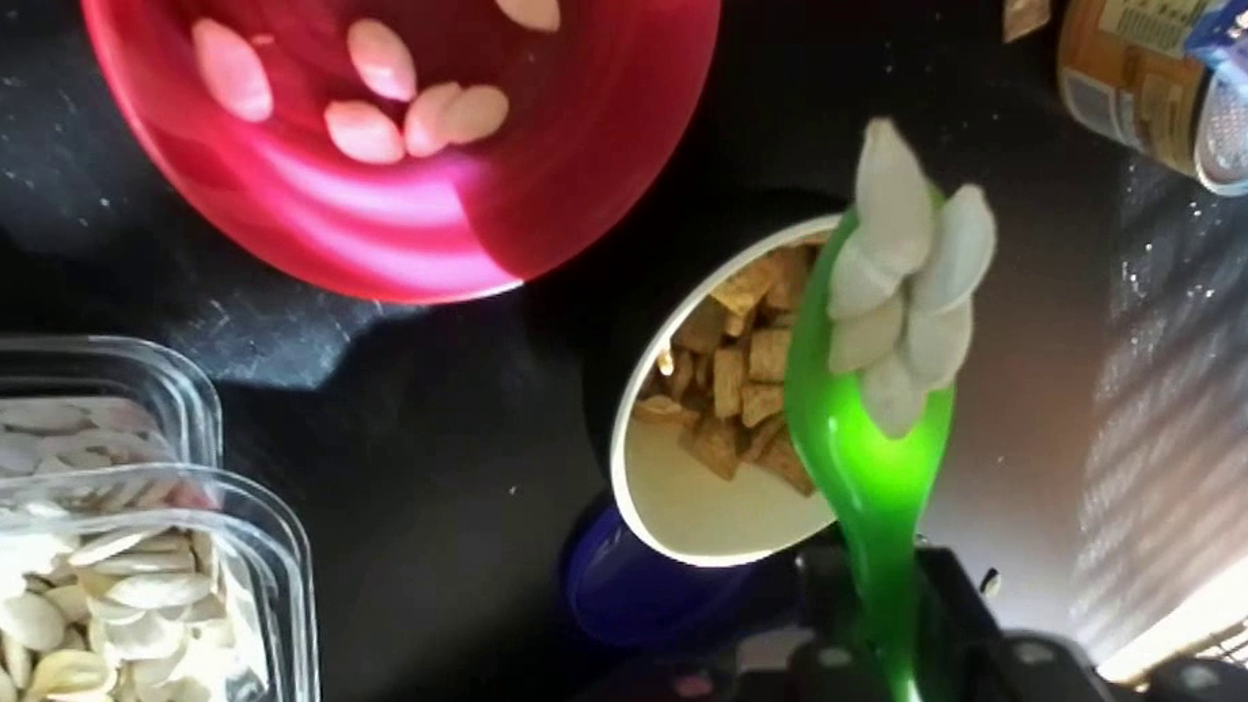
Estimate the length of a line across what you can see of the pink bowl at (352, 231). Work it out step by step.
Real span ~ 10.8 cm
Opposite edges: (145, 152), (672, 152)
Span in pixels = 672 - 145 = 527 px
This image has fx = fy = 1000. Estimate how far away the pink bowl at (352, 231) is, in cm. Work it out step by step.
Distance = focal length * real span / span in pixels = 1000 * 10.8 / 527 = 20.5 cm
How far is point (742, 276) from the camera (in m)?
0.274
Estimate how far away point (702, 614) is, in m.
0.415
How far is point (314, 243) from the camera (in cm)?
21.0
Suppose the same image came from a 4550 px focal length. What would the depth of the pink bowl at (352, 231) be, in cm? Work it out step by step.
Distance = focal length * real span / span in pixels = 4550 * 10.8 / 527 = 93.2 cm
